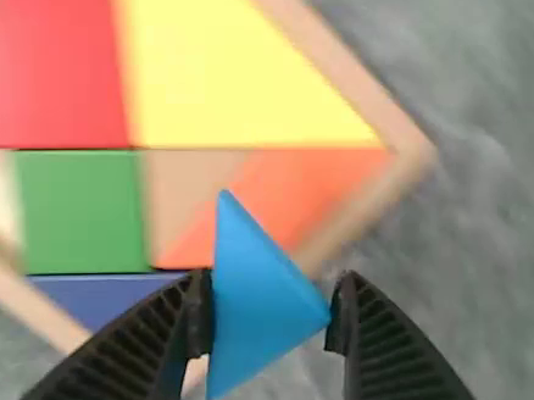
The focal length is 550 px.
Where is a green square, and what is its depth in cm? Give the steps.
Position in the image: (82, 210)
Opposite edges: (19, 217), (141, 206)
Span in the image = √((141 - 19)² + (217 - 206)²) = 122 px
Physical span ≈ 3.5 cm
Depth = focal length · physical span / span in the image = 550 · 3.5 / 122 = 15.8 cm
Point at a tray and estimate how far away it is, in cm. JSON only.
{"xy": [409, 159], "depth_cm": 16.5}
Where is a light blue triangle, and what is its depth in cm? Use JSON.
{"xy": [262, 304], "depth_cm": 12.3}
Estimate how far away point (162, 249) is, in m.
0.16
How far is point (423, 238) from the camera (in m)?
0.18
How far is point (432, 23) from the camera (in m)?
0.16
